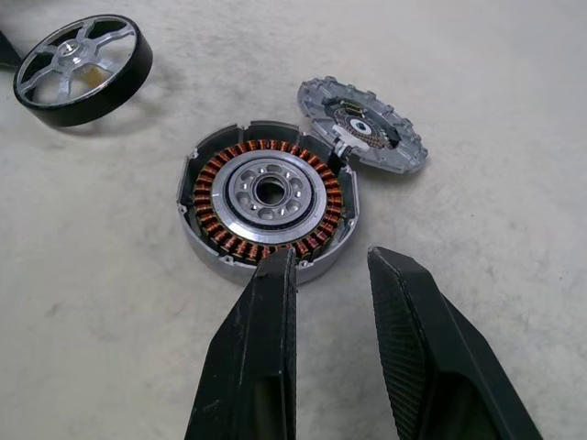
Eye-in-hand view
<question>How far away from the viewer does the surface at (157, 126) sit?</question>
<answer>Roughly 0.224 m from the viewpoint.</answer>
<question>is the housing at (266, 197) closer than 0.1 m to the camera
(Y/N)</question>
<answer>N</answer>
<question>How far off is the surface at (521, 257) from the housing at (266, 197)?</question>
<answer>Looks like 0.156 m.</answer>
<question>How big is the depth gap between the surface at (290, 84) and the surface at (437, 252)?</question>
<answer>It's 0.056 m deeper.</answer>
<question>Can you tell if the surface at (135, 186) is more than 0.42 m away from the camera? (Y/N)</question>
<answer>N</answer>
